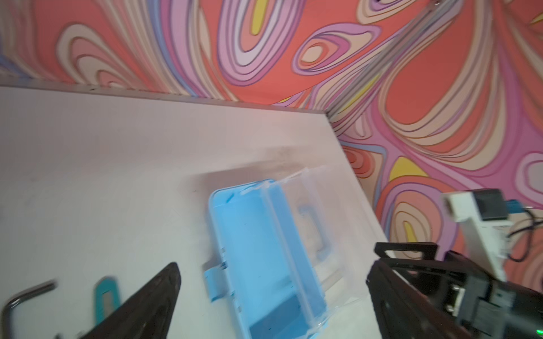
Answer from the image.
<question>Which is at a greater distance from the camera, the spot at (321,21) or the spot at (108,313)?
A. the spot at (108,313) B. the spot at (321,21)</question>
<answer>B. the spot at (321,21)</answer>
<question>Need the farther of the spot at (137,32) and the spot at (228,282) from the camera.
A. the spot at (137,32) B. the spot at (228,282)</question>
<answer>A. the spot at (137,32)</answer>
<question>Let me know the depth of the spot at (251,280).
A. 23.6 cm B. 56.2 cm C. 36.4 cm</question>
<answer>C. 36.4 cm</answer>
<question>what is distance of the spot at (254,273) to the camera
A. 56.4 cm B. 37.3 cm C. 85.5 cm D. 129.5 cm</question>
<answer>B. 37.3 cm</answer>
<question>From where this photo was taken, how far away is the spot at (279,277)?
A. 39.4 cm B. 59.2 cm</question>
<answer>A. 39.4 cm</answer>
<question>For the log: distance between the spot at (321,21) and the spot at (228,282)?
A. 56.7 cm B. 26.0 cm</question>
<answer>A. 56.7 cm</answer>
